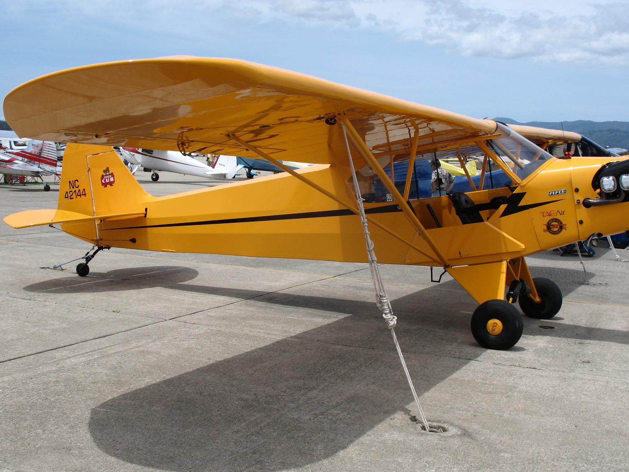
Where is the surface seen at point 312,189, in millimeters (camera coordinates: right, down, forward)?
(-25, -582, 7525)

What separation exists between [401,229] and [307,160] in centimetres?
134

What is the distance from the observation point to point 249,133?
532 cm

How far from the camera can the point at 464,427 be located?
13.6 feet

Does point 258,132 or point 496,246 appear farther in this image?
point 496,246

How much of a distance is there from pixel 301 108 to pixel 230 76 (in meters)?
1.32

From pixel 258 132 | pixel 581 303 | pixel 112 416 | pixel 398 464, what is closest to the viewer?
pixel 398 464

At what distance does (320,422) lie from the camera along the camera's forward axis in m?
4.21

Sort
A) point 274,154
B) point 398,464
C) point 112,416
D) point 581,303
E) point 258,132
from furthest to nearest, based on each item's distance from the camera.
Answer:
point 581,303 → point 274,154 → point 258,132 → point 112,416 → point 398,464

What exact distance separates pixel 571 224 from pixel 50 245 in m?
10.4

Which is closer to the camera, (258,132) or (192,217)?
(258,132)

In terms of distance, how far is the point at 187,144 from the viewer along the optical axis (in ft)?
18.0

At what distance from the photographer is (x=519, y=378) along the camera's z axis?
5.13 metres

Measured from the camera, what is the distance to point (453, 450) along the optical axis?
12.4 ft

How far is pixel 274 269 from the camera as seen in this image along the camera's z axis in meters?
10.9

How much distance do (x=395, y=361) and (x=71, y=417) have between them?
278 cm

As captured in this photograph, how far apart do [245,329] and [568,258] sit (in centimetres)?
858

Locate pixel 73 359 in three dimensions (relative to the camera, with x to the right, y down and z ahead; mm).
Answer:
(-2188, 1118, 5556)

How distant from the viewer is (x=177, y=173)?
145 feet

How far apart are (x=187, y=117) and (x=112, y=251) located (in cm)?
862

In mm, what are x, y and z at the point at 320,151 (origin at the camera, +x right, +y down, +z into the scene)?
(69, -921, 6507)

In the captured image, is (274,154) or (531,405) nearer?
(531,405)

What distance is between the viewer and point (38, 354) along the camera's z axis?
5.67m
